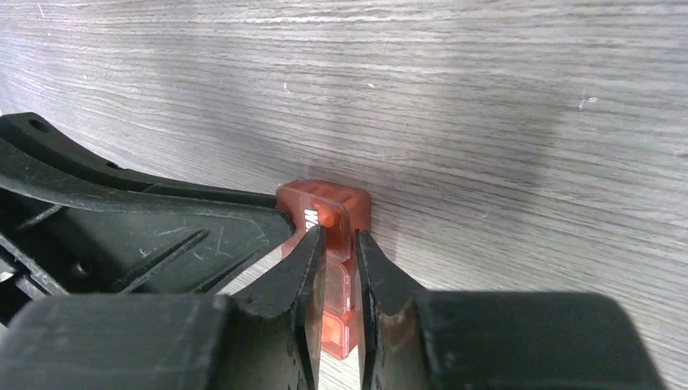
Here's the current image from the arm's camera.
Given the spot at pixel 41,62 and the spot at pixel 601,202, return the one closer to the camera. Tell me briefly.
The spot at pixel 601,202 is the nearer one.
Work out how far the spot at pixel 45,242 is from the camera's viewpoint. Tell me briefly.
Its depth is about 12.4 centimeters.
Is the spot at pixel 455,155 less than 20 centimeters away from where the picture was taken?
yes
What distance is the spot at pixel 530,75 from the camera at? Tell me briefly.
Maybe 10.7 centimeters.
Say the depth of the spot at pixel 588,129. Tell me briefly.
It's roughly 10.3 centimeters from the lens.
So how far away from us is the spot at pixel 475,77 in this picture? Tell me briefly.
It's 11.6 centimeters away.
Measure the straight-line distance from the spot at pixel 601,202 to the spot at pixel 530,75. Tell me briefly.
Best guess: 4.5 centimeters.
